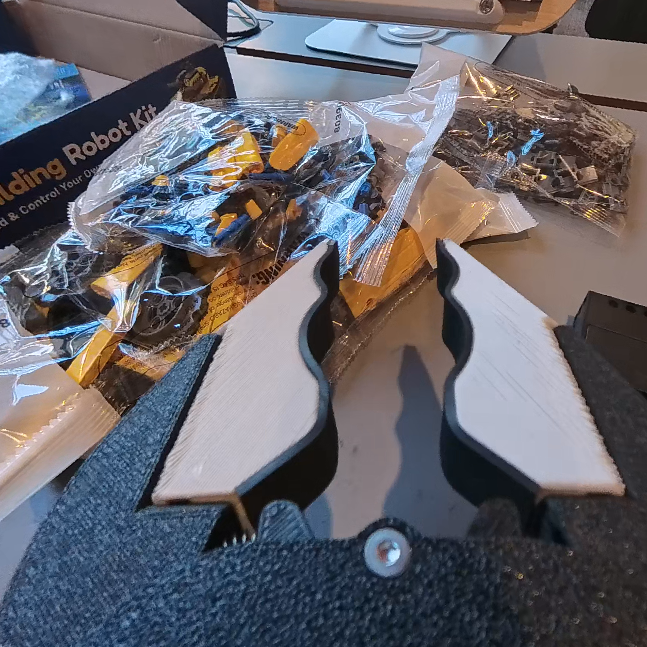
From the surface at (234, 551) to the surface at (537, 367) it is 6 cm.
For the surface at (304, 568) versus the surface at (554, 385), closer to the camera is the surface at (304, 568).
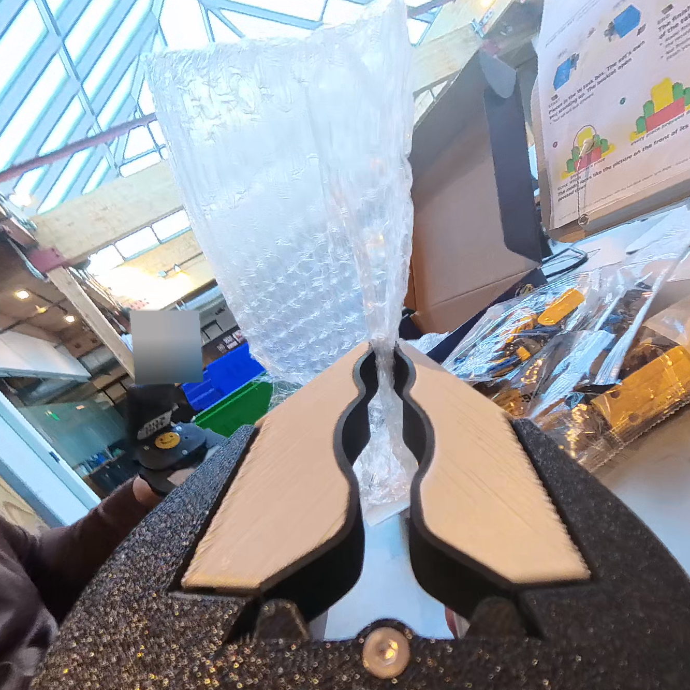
From the surface at (169, 628) to the surface at (162, 121) it is 13 cm.
For the surface at (162, 121) versus the surface at (169, 628), closer to the camera is the surface at (169, 628).
